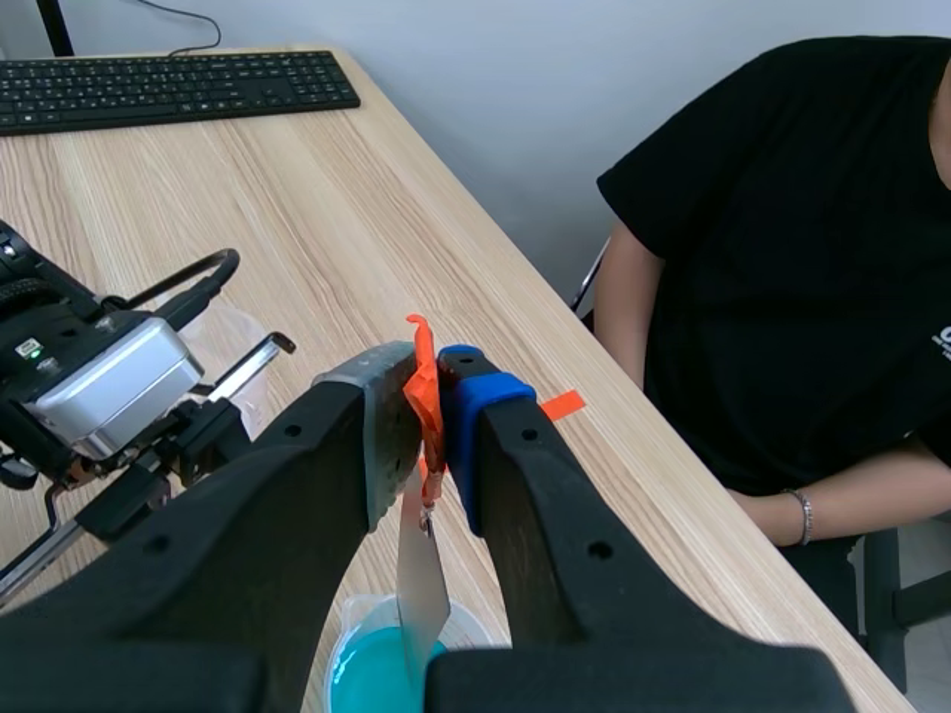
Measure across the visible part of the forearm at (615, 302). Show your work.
True span ≈ 7.4 cm
Opposite edges: (595, 299), (652, 308)
Span in the image = sqrt((652 - 595)^2 + (308 - 299)^2) = 58 px
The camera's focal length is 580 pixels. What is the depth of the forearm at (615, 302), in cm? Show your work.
Distance from the camera = focal length * true span / span in the image = 580 * 7.4 / 58 = 74.0 cm
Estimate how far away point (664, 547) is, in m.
0.471
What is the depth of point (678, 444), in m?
0.540
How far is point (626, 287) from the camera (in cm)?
75.3
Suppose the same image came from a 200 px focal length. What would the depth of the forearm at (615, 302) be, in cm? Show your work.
Distance from the camera = focal length * true span / span in the image = 200 * 7.4 / 58 = 25.5 cm
